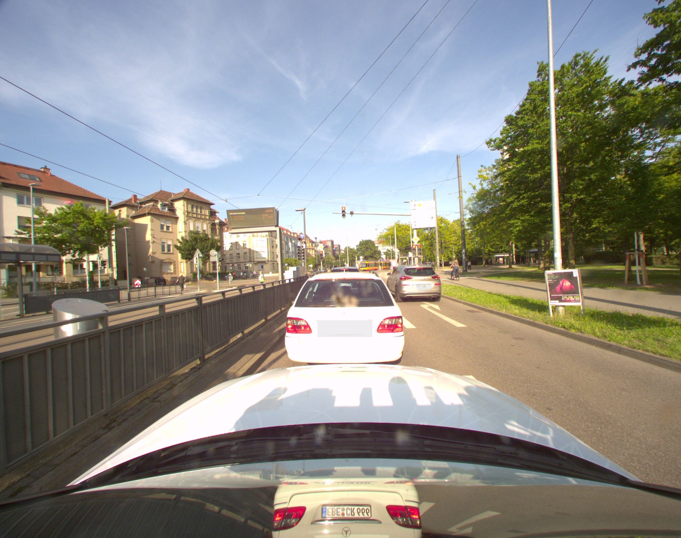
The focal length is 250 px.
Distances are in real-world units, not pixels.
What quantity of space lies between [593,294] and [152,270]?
54.6 meters

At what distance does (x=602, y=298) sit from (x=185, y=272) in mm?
54266

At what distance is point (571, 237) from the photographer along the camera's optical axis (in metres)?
13.9

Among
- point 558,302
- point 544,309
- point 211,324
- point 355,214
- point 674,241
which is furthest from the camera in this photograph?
point 674,241

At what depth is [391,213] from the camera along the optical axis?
758 inches

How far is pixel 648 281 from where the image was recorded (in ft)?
40.8

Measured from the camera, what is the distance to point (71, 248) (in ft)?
94.3

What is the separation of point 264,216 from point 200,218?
162 feet

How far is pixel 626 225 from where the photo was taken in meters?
11.0

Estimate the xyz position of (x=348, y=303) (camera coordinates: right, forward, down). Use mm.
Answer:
(49, 3421, 476)

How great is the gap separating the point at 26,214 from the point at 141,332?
47588 mm

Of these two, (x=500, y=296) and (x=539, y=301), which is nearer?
(x=539, y=301)

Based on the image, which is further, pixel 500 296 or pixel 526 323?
pixel 500 296

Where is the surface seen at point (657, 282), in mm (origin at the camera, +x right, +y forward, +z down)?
(14458, 11804, 687)

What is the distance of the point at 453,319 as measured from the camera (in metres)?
7.32

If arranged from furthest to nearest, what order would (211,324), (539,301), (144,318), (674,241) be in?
(674,241)
(539,301)
(211,324)
(144,318)

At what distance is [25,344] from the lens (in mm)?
6451

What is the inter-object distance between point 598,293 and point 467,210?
56.1 ft

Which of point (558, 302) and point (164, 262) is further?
point (164, 262)

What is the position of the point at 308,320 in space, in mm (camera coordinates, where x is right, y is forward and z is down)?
(-493, 3442, 706)

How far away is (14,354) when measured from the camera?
5.64 meters

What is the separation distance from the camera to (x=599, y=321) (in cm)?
561

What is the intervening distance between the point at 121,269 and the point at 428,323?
57510mm
